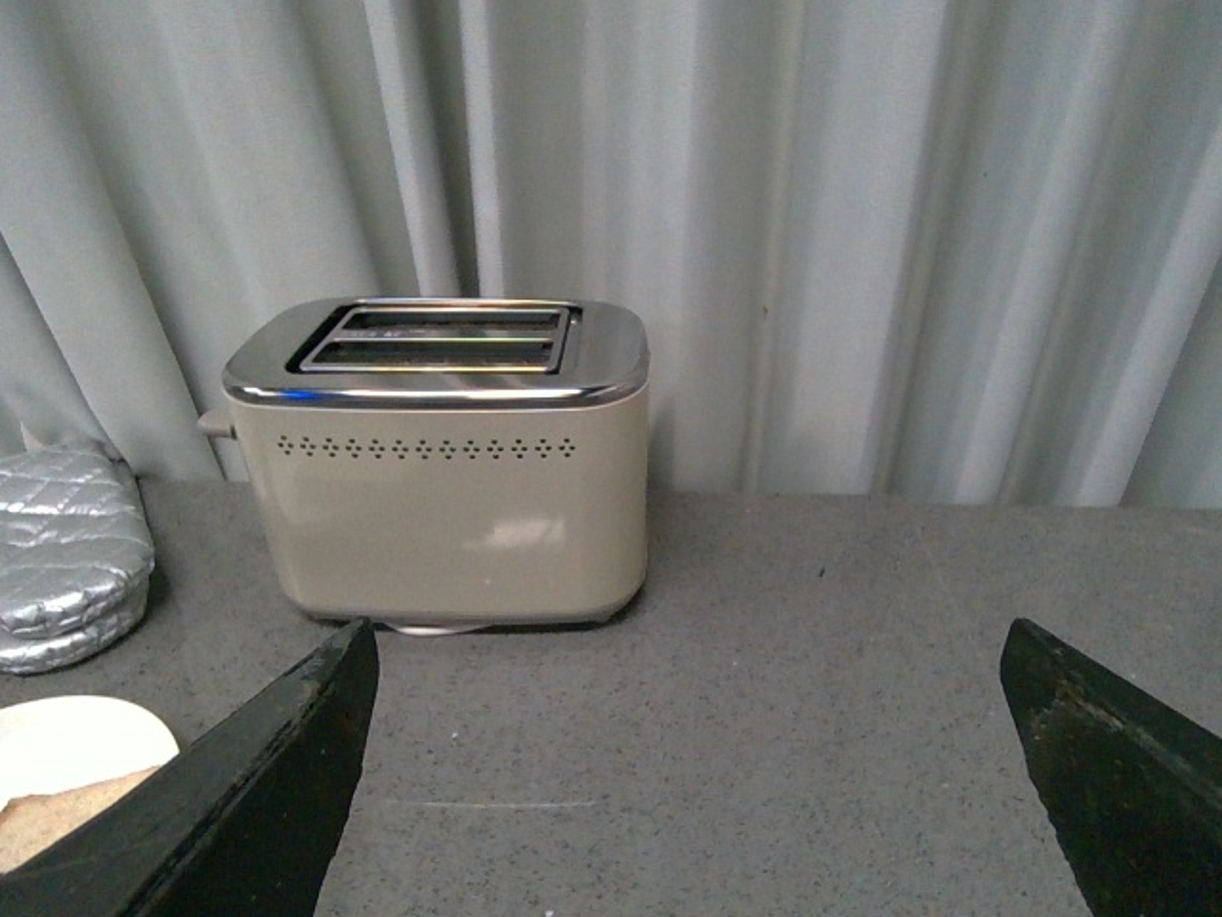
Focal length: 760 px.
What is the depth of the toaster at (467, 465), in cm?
45.1
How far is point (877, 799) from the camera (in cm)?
40.0
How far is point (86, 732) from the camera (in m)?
0.434
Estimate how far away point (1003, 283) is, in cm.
57.8
